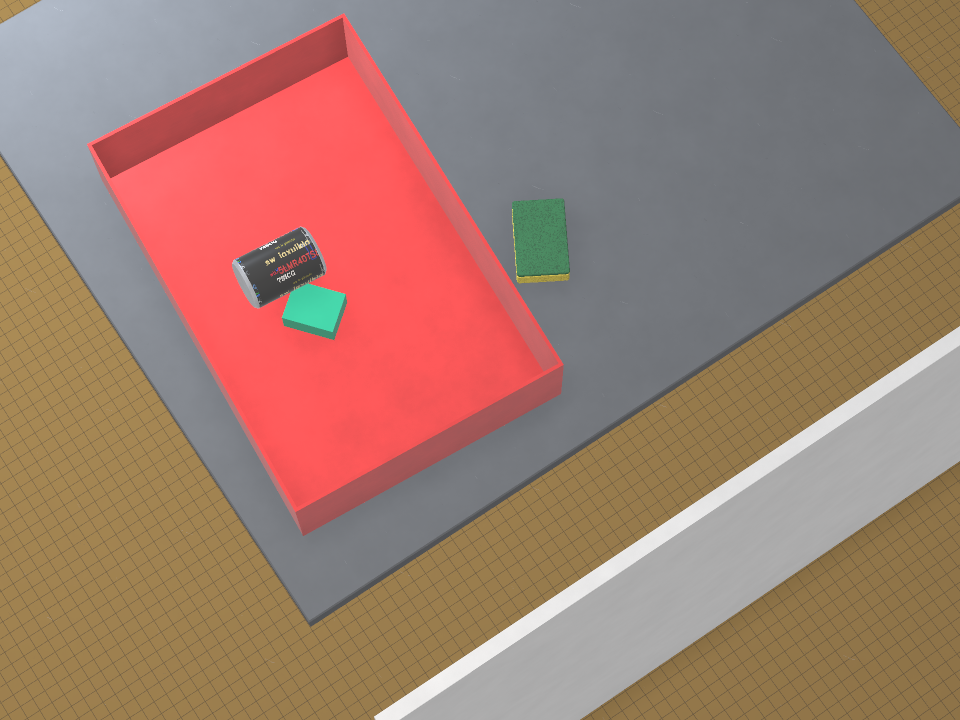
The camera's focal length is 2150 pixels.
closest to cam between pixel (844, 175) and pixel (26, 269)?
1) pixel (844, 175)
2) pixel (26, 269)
1
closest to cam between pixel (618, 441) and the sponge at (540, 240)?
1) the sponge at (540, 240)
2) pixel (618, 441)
1
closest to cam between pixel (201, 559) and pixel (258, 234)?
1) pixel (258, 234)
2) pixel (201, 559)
1
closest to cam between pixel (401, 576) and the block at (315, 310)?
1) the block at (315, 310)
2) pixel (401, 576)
1
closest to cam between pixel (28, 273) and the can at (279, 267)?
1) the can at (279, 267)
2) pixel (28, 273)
1
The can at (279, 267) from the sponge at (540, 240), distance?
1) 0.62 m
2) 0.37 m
2
